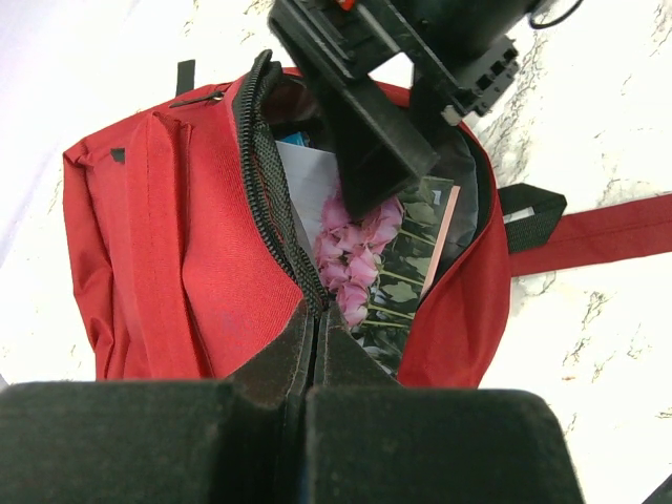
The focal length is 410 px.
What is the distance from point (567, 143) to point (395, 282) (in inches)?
7.81

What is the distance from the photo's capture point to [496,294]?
1.007 feet

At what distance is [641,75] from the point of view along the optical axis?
317 millimetres

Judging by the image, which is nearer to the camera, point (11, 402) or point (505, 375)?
point (11, 402)

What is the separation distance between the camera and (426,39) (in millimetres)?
183

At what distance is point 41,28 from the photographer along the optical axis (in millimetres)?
450

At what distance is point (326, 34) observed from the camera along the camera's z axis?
0.573 ft

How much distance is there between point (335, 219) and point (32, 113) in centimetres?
45.8

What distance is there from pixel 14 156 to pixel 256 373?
0.599m

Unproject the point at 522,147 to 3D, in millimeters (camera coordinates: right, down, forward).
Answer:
(155, -92, 344)

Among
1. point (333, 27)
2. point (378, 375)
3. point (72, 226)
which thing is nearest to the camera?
point (378, 375)

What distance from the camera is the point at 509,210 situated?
1.118ft

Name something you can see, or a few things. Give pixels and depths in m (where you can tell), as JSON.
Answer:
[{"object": "book", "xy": [357, 264], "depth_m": 0.270}, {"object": "student bag", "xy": [180, 264]}]

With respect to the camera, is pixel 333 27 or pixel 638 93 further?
pixel 638 93

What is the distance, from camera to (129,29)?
0.509m

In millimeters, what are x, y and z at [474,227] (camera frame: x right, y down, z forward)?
(104, -23, 316)

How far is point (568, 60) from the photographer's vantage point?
1.099 feet

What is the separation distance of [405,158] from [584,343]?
9.54 inches
